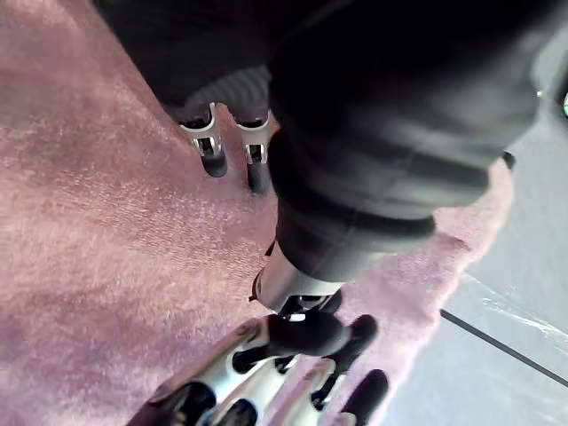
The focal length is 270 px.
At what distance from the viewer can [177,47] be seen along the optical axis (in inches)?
2.74

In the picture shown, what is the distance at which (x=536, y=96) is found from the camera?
57 mm

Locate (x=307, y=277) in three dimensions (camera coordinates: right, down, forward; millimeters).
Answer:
(5, 18, 89)

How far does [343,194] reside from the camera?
0.204ft

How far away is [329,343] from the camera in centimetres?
10.7

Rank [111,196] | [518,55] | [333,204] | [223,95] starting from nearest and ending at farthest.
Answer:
[518,55], [333,204], [223,95], [111,196]

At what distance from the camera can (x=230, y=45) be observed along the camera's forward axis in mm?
72

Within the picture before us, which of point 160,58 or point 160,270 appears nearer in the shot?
point 160,58

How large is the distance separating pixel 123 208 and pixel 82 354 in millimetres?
106

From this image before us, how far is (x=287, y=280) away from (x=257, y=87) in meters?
0.068

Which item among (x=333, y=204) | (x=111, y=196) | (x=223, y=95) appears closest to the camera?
(x=333, y=204)

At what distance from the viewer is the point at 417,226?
7.2 centimetres

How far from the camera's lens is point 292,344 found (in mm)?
101

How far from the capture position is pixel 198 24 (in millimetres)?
64

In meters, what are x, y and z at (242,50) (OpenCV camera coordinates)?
(-0.014, -0.047, 0.074)

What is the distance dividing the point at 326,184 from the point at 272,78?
1.28 inches

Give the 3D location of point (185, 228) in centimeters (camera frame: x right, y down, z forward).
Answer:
(-8.4, 0.5, 21.1)

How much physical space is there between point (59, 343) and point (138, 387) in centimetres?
6.3

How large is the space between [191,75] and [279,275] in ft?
0.232

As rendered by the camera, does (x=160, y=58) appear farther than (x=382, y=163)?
Yes

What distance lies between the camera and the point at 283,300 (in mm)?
105

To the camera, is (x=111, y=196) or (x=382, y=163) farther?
(x=111, y=196)

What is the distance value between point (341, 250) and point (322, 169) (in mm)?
25
